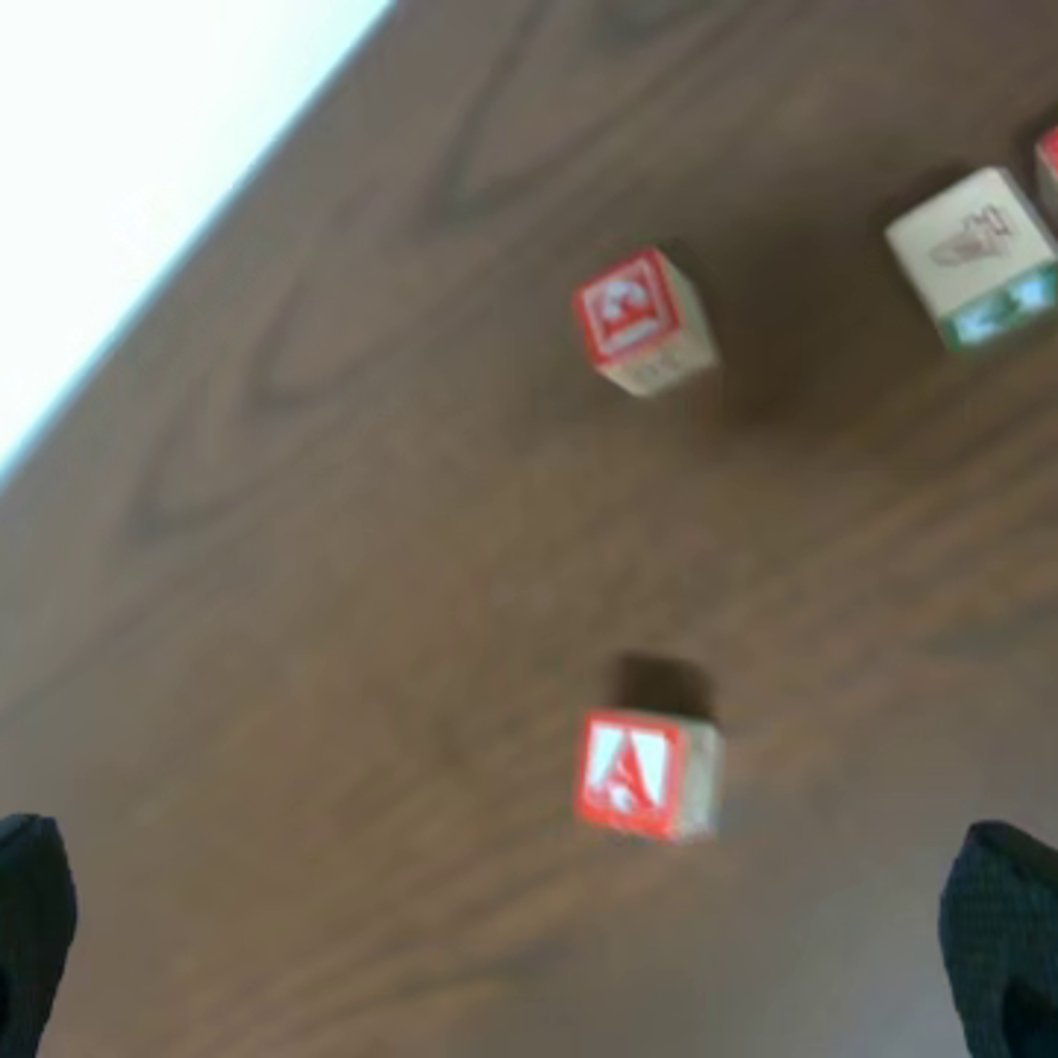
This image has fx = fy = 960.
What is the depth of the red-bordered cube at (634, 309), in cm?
30.5
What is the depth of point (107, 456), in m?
0.459
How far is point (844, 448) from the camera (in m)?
0.277
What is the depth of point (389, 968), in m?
0.330
